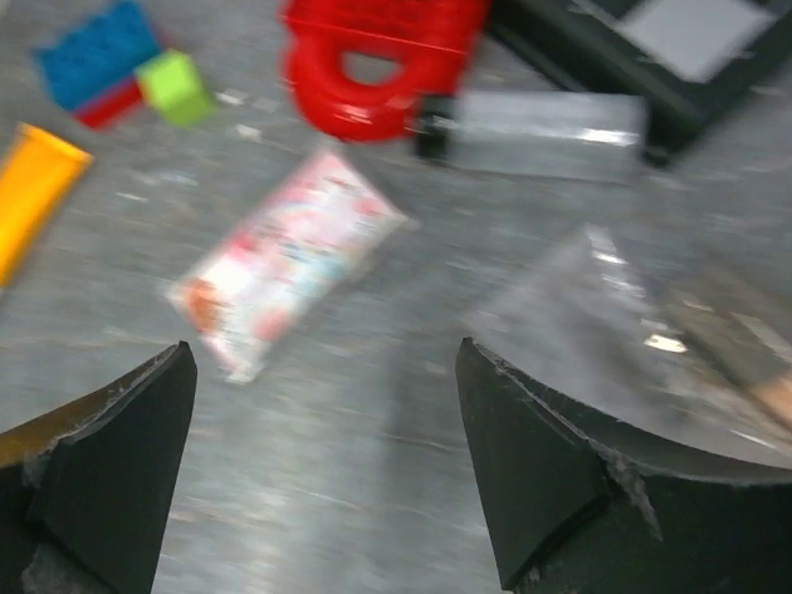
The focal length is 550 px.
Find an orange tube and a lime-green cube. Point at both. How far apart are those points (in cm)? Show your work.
Orange tube: at (42, 166), depth ≈ 30.5 cm
Lime-green cube: at (167, 75), depth ≈ 27.9 cm
Difference across the image ≈ 8.9 cm
Depth difference = 30.5 − 27.9 = 2.6 cm
Straight-line distance = √(difference across the image² + depth difference²) = √(8.9² + 2.6²) = 9.3 cm
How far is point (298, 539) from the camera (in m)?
0.244
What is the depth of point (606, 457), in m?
0.074
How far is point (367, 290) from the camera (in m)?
0.258
